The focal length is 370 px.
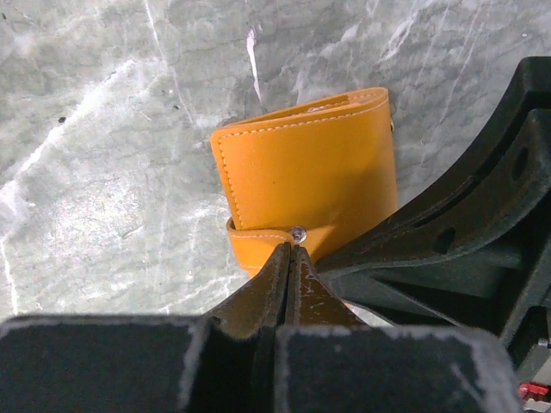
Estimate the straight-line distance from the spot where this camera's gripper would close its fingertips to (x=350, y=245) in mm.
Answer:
24

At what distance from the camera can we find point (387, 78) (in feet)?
0.534

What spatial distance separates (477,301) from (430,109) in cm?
9.2

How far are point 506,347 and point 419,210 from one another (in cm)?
5.2

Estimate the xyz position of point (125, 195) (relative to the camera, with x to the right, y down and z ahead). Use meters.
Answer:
(-0.068, -0.005, 0.176)

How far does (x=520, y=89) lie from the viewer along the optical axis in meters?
0.092

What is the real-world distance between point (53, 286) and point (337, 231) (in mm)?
143

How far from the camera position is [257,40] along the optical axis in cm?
15.1

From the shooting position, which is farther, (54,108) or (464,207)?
(54,108)

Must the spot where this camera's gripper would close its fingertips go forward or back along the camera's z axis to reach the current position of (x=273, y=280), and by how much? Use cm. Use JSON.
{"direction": "back", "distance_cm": 4.7}

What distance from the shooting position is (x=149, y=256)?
192mm

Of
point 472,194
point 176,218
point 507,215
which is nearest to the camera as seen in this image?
point 507,215

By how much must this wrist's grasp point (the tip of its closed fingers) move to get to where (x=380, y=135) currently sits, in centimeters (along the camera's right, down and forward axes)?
(3.6, -4.8, 0.1)

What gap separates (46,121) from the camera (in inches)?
6.22

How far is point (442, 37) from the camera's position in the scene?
157 mm

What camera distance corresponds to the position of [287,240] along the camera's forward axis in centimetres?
15.9

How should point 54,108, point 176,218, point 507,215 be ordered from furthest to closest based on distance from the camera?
point 176,218 → point 54,108 → point 507,215

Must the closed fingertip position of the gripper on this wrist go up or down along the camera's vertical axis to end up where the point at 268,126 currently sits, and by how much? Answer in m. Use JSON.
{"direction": "up", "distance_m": 0.049}

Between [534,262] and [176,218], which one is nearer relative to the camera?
[534,262]

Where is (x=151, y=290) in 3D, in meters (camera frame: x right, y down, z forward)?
(-0.064, 0.044, 0.201)

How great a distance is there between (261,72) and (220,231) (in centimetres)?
7.8

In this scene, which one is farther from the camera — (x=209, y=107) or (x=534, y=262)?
(x=209, y=107)

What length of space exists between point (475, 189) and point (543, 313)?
0.127 ft

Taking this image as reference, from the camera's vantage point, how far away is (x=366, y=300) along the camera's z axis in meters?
0.156

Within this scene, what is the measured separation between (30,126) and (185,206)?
0.069 m

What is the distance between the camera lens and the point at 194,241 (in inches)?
7.49

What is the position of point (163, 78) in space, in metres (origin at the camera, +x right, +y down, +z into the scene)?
(-0.045, -0.052, 0.154)
